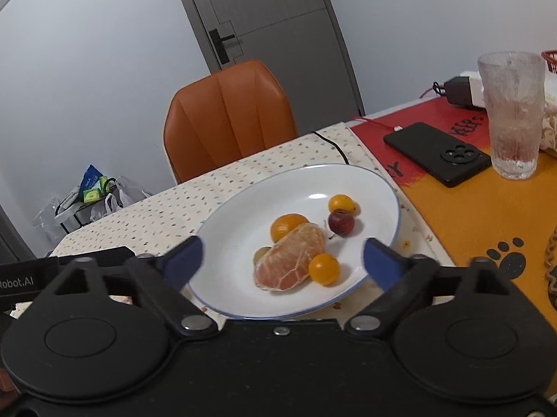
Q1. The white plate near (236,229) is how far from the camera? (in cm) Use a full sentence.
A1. The white plate near (236,229) is at a depth of 32.2 cm.

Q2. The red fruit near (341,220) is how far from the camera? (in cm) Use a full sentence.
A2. The red fruit near (341,220) is at a depth of 25.9 cm.

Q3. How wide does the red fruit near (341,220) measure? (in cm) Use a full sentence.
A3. The breadth of the red fruit near (341,220) is about 2.5 cm.

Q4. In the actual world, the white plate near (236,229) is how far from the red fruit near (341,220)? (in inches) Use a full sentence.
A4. In the real scene, the white plate near (236,229) and the red fruit near (341,220) are separated by 5.0 in, point to point.

